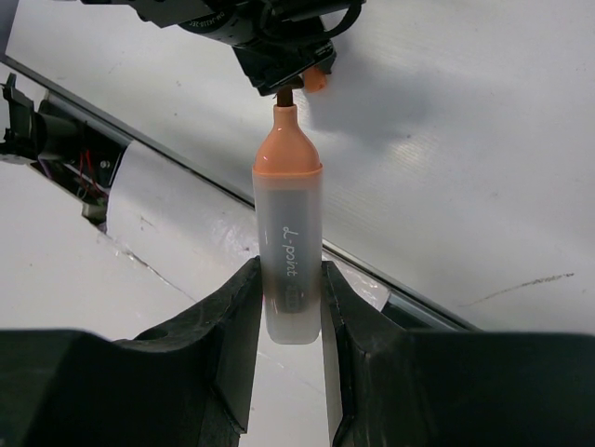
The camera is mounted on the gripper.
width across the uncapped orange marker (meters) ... 0.022
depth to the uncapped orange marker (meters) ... 0.119
